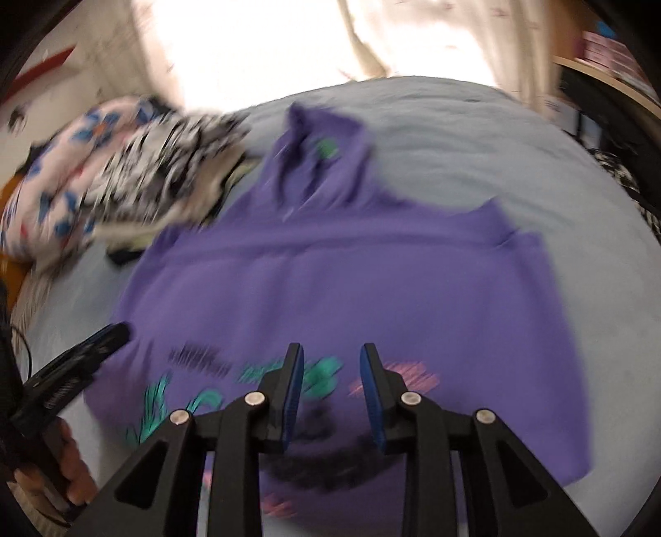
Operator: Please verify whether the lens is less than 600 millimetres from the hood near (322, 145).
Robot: Yes
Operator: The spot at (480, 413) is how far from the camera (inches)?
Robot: 2.5 inches
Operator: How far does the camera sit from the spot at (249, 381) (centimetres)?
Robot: 17.0 centimetres
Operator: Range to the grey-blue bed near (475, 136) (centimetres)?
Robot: 36.3 centimetres
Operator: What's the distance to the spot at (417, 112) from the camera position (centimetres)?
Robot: 45.4 centimetres
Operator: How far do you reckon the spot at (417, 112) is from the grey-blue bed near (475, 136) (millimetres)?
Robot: 162 millimetres
